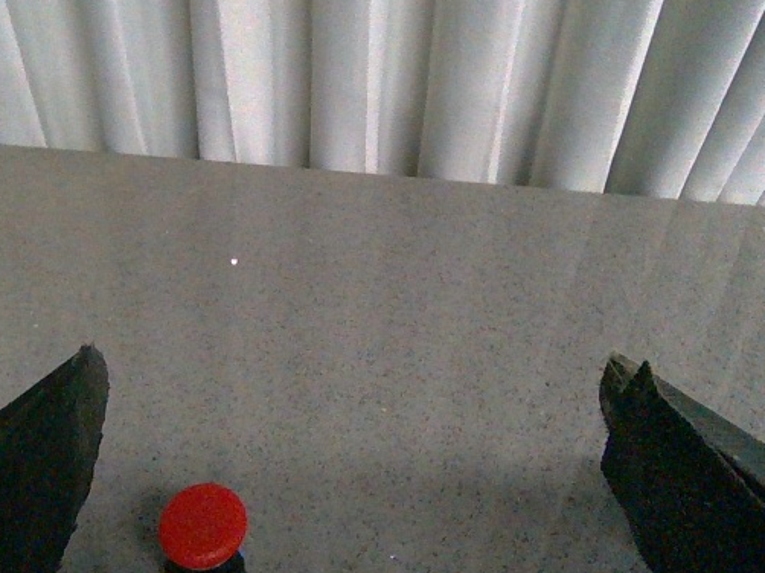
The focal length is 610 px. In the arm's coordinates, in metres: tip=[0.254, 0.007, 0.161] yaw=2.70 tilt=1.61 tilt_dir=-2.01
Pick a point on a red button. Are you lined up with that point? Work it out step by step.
Red button: at (203, 535)
Where the gripper would land if lowered vertically: below the image
Error right in the image ≈ -0.040 m
Error up in the image ≈ 0.076 m
Image right, in the arm's axes = (cos(yaw), sin(yaw)) = (cos(2.70), sin(2.70)) = (-0.904, 0.427)
Image up, in the arm's axes = (-sin(yaw), cos(yaw)) = (-0.427, -0.904)
Move = error right · image right + error up · image up = -0.040 · (-0.904, 0.427) + 0.076 · (-0.427, -0.904) = (0.004, -0.086) m
New position = tip + move = (0.254, 0.007) + (0.004, -0.086) = (0.258, -0.079) m
Length of the move = √(0.004² + (-0.086)²) = 0.086 m
Lined up (within 0.02 m)? 0.086 ≥ 0.02, so no
